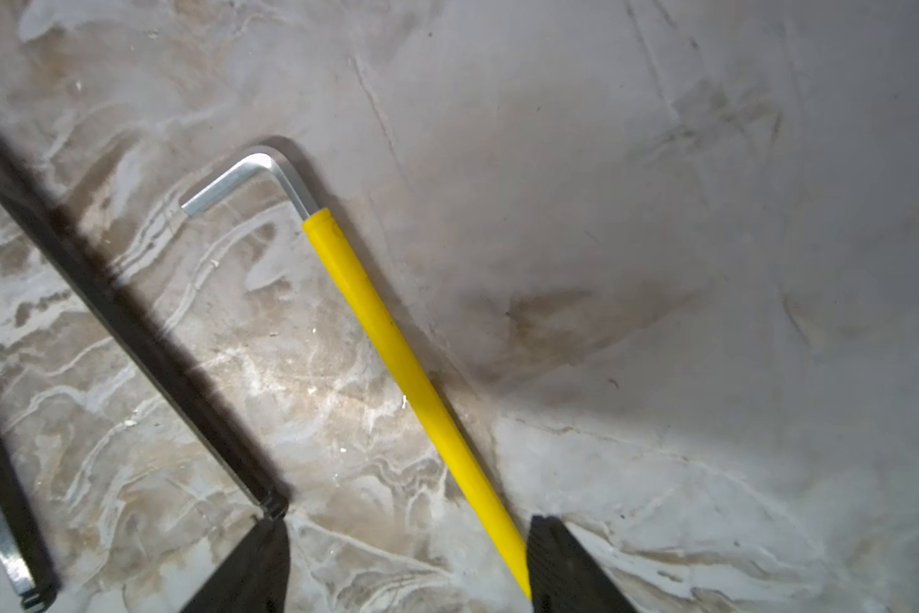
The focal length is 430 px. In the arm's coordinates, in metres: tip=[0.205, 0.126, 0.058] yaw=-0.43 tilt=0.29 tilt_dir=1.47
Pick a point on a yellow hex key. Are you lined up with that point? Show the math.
Yellow hex key: at (404, 366)
Going straight down, the gripper lands at: (426, 435)
Offset right in the image ≈ -0.007 m
Offset up in the image ≈ 0.023 m
Image right, in the arm's axes = (cos(yaw), sin(yaw)) = (cos(-0.43), sin(-0.43)) = (0.909, -0.417)
Image up, in the arm's axes = (-sin(yaw), cos(yaw)) = (0.417, 0.909)
Move = offset right * image right + offset up * image up = -0.007 * (0.909, -0.417) + 0.023 * (0.417, 0.909) = (0.003, 0.024) m
Goal = tip + move = (0.205, 0.126) + (0.003, 0.024) = (0.208, 0.150) m
Distance to move = sqrt(0.003^2 + 0.024^2) = 0.024 m
Lined up (within 0.02 m)? 0.024 >= 0.02, so no
